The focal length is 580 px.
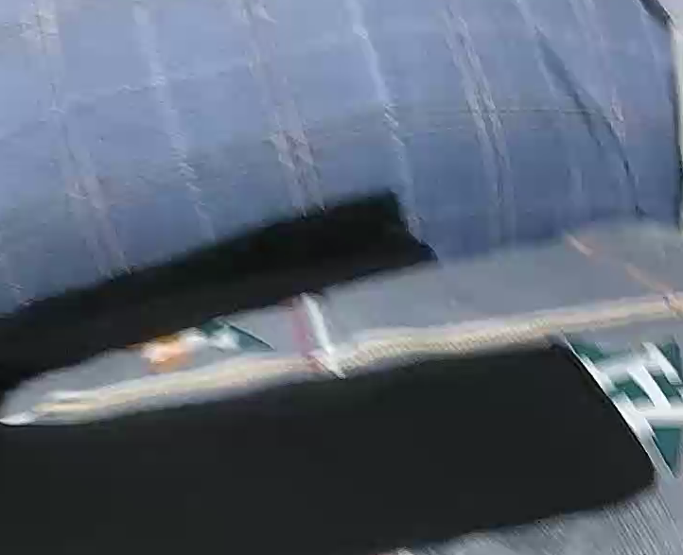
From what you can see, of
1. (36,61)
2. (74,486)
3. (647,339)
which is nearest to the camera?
(74,486)

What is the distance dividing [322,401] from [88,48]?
0.341 metres

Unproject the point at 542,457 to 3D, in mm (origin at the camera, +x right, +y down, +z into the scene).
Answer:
(83, 67, 218)

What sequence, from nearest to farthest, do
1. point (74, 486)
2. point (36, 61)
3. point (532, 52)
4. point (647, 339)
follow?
point (74, 486), point (647, 339), point (36, 61), point (532, 52)

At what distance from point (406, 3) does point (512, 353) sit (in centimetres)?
32.7

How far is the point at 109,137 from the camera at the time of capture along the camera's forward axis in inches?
16.43

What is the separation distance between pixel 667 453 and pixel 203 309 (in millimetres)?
299

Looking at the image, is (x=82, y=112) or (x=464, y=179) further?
(x=464, y=179)

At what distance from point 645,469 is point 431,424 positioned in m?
0.096

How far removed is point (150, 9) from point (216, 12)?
51 mm

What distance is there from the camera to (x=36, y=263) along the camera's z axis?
16.32 inches

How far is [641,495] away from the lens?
20.3 cm

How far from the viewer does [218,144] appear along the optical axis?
17.10 inches

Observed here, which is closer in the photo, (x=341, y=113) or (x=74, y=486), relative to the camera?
(x=74, y=486)

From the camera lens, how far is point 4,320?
1.303 ft

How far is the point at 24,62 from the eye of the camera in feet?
1.311

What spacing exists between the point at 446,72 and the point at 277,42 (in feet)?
0.445

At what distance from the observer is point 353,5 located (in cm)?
44.7

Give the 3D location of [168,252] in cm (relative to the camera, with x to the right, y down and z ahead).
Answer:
(-13.1, -2.2, 43.9)

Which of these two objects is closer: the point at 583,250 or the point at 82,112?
the point at 82,112

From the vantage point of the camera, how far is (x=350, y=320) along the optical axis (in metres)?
0.350

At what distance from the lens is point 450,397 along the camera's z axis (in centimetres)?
25.4

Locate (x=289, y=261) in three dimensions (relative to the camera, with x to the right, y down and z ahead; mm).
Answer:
(-38, -12, 432)
